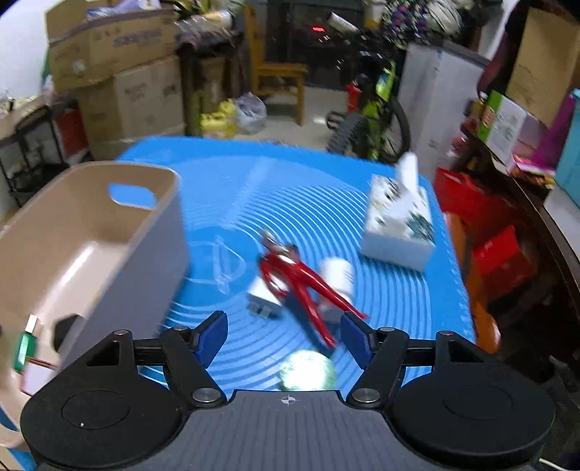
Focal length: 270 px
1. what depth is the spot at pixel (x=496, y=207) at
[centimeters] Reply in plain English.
The depth is 75.9 centimetres.
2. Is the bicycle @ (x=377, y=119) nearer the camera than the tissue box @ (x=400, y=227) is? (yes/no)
No
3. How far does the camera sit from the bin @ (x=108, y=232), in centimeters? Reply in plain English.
It's 32.5 centimetres away.
